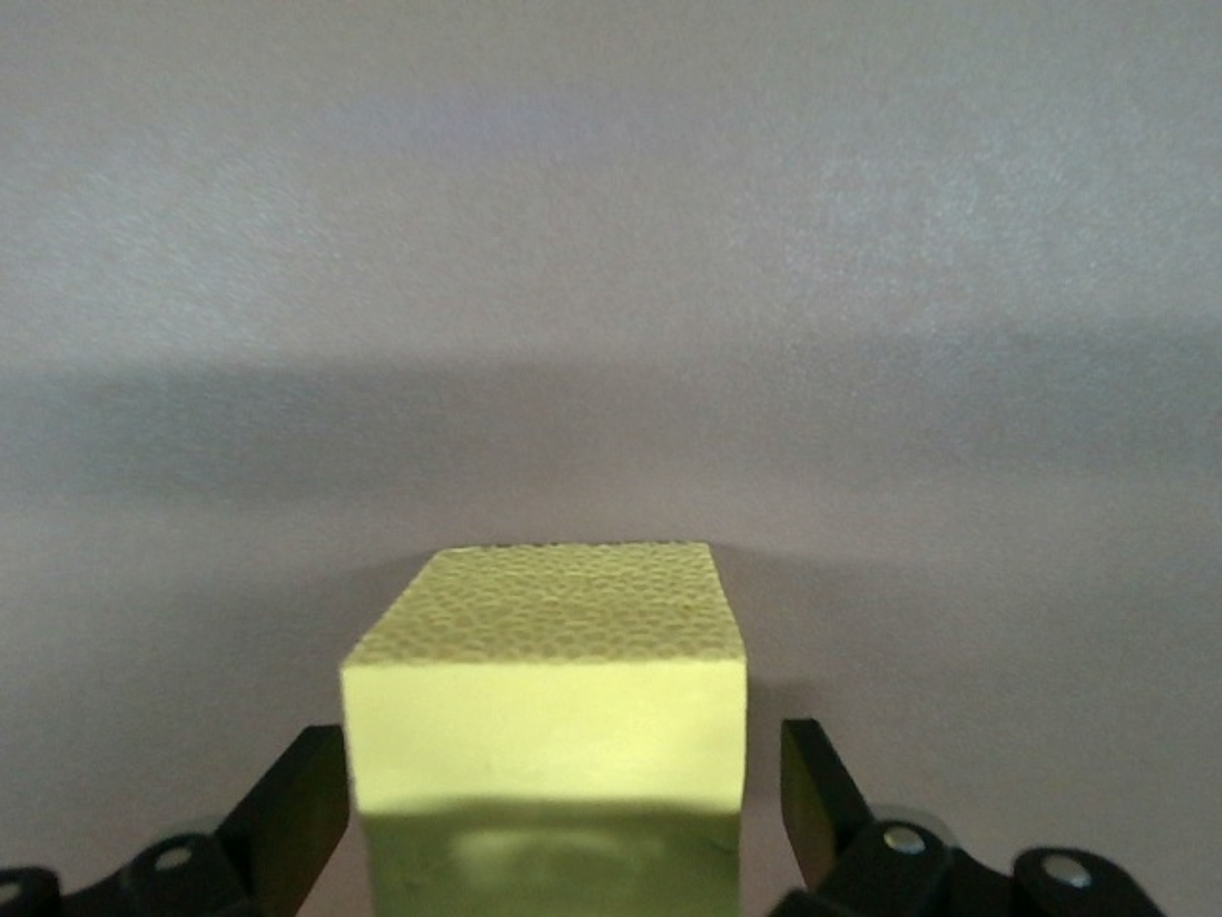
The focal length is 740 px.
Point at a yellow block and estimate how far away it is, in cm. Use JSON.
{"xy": [545, 702], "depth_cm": 10.2}
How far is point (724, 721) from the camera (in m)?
0.10
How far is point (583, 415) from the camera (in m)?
0.16
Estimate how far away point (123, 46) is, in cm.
14.6
